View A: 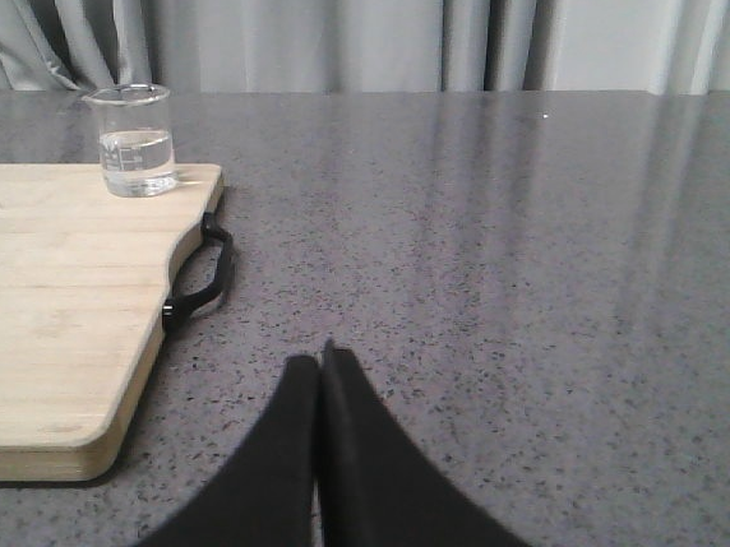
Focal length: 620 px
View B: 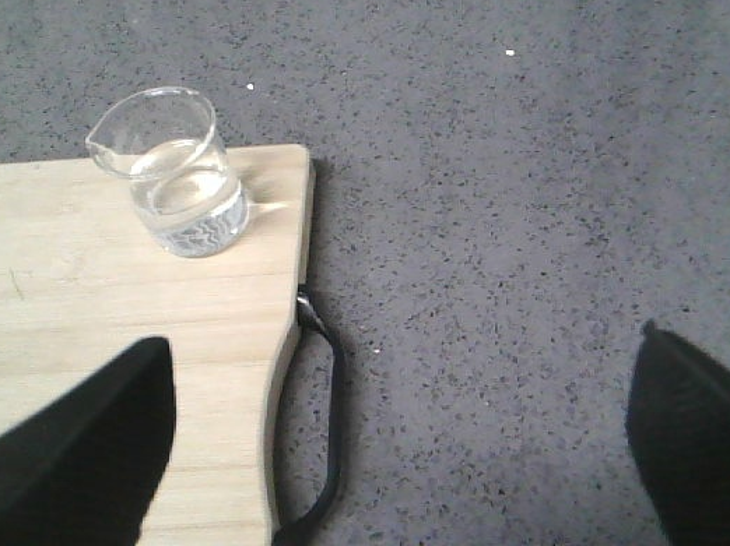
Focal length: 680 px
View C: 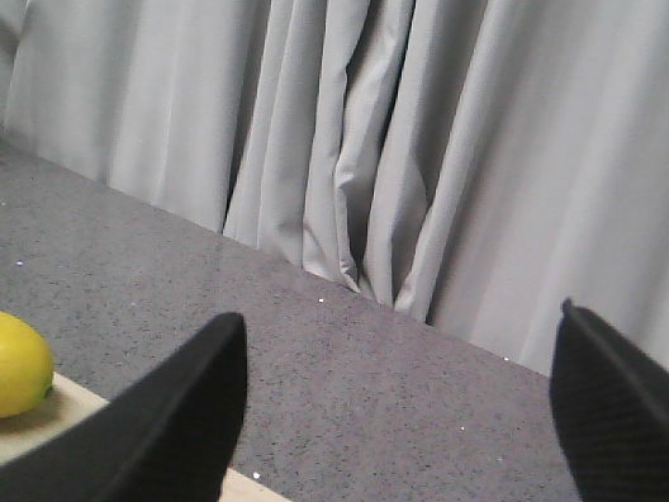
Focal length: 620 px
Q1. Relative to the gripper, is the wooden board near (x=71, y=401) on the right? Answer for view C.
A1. No

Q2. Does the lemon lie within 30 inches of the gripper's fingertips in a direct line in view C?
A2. Yes

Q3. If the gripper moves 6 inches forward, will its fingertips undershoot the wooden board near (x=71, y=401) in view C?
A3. Yes

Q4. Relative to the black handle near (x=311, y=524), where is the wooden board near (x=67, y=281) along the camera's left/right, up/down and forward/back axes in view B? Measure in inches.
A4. Left by 4.6 inches, up by 3.0 inches, forward by 2.6 inches

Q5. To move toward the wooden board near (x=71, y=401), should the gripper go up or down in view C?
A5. Down

